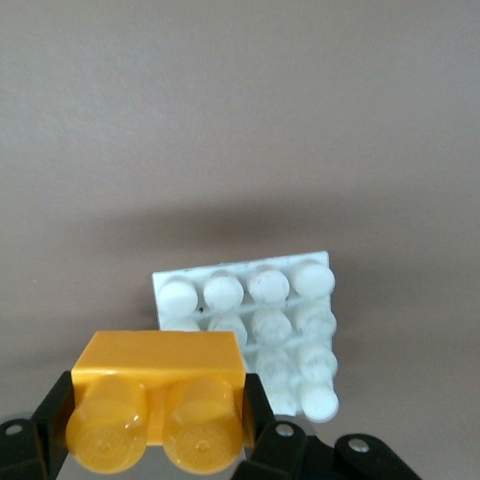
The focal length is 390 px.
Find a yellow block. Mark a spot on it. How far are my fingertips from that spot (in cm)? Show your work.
Where the fingertips would meet: at (160, 390), depth ~ 16.4 cm
Yellow block: at (165, 389), depth ~ 13.4 cm
Ahead = object depth - fingertip depth = 13.4 - 16.4 = -3.0 cm
Right of the fingertips ~ 0.4 cm
Down from the fingertips ~ -1.2 cm
Distance = sqrt(ahead**2 + right**2 + down**2) = sqrt((-3.0)**2 + 0.4**2 + (-1.2)**2) = 3.3 cm
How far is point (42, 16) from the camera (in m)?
0.243
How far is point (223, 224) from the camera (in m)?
0.278
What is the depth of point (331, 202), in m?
0.278
